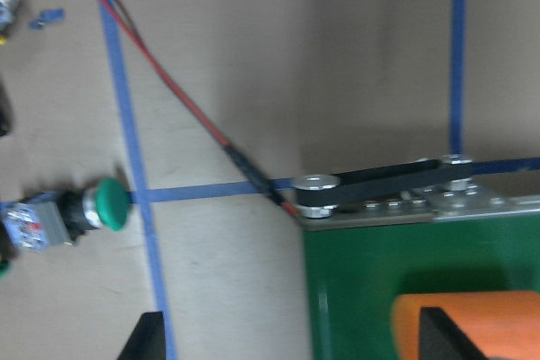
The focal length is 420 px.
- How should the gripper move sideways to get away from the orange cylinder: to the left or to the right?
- Left
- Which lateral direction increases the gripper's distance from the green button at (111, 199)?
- Right
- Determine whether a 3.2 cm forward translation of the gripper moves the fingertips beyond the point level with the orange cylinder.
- No
